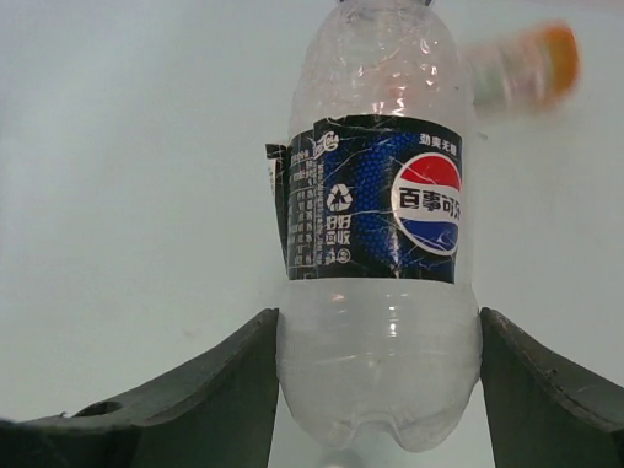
Is the dark label at x=375, y=181 more than 10 cm in width?
[A] Yes [B] No
B
Can you tell how far the dark label at x=375, y=181 is from the camera?
[A] 3.0 cm [B] 7.6 cm [C] 11.9 cm [D] 4.8 cm
C
